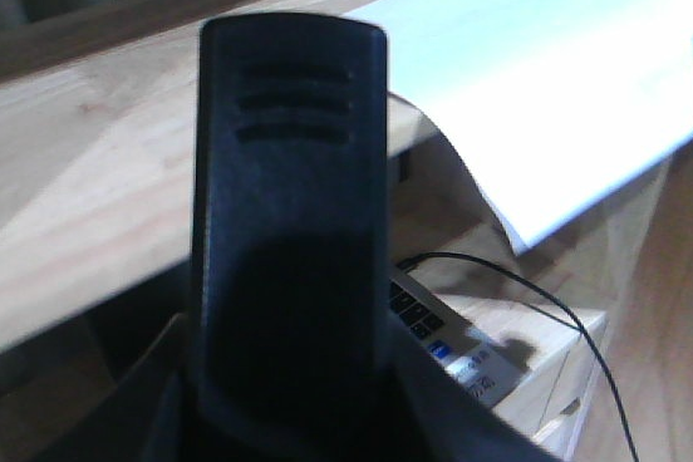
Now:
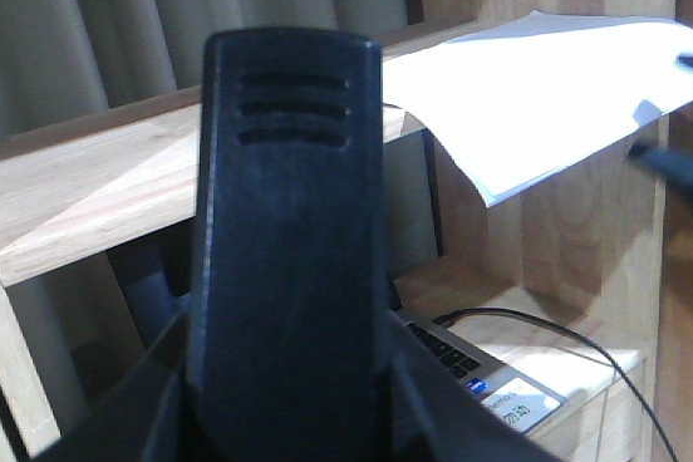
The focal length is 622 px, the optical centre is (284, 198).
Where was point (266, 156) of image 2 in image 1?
moved
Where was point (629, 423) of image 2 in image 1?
[581, 373]
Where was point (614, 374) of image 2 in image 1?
[578, 337]
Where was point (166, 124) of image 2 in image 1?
[97, 80]
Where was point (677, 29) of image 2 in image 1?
out of view
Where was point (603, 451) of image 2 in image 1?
[553, 399]
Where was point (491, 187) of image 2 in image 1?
[522, 233]
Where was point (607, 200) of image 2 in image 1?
hidden
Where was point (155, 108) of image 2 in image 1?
[81, 41]
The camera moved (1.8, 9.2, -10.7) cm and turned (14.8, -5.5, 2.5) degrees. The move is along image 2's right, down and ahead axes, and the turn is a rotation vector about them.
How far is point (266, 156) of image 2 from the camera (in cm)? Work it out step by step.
Same point in image 1: it moved, so can't triangulate
Estimated depth ~ 9.7 cm
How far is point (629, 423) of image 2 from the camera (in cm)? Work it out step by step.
Same point in image 1: (581, 373)
Lens distortion: small
Without the rotation = (581, 373) rotated by (-14.8, 5.5, -2.5) degrees = (713, 564)
Disparity in y = 564 - 423 = 141 px
Pixels from centre = 564 - 198 = 366 px
Depth = (focal length * move down - pixels from centre * move ahead) / disparity = (622 * 9.2 - 366 * (-10.7)) / 141 = (5722.4 - (-3916.2)) / 141 = 9638.6 / 141 = 68.4 cm
